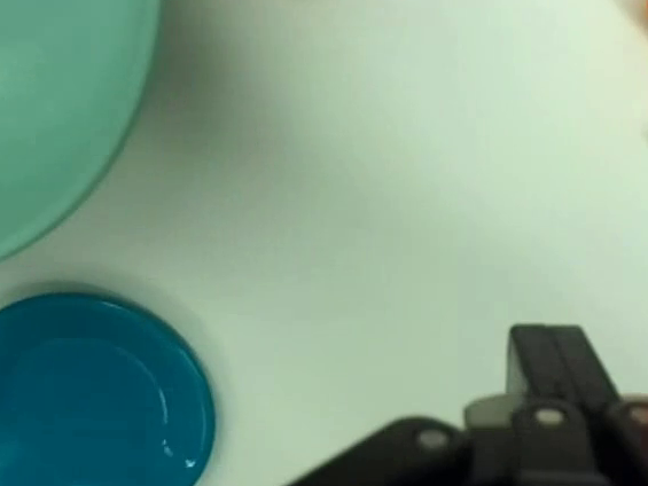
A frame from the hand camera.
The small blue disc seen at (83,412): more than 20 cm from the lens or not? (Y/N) Y
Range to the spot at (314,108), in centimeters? Depth: 28.6 cm.
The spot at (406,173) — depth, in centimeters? Around 29.0 cm.
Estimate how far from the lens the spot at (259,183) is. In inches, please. It's roughly 11.7 in from the lens.
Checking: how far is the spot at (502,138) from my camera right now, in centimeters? I'd say 28.2 cm.
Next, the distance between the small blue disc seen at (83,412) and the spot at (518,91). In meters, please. It comes to 0.202 m.
